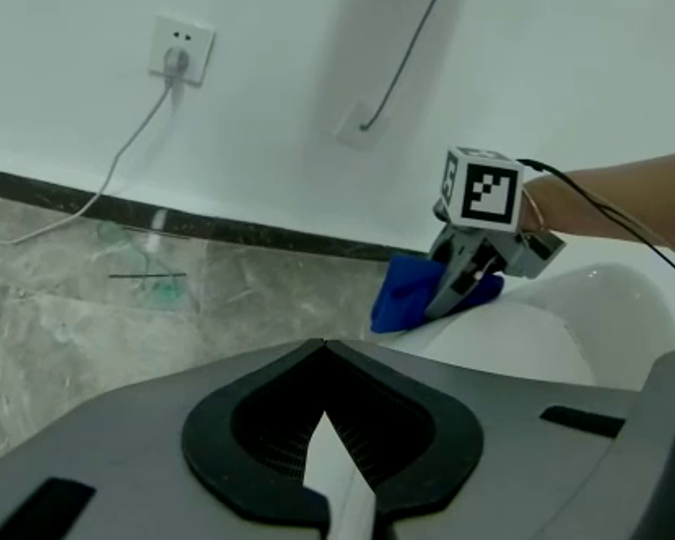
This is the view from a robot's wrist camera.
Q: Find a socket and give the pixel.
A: (179, 52)
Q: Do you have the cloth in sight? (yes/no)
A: Yes
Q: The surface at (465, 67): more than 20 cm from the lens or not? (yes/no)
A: Yes
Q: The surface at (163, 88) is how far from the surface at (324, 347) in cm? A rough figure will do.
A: 43
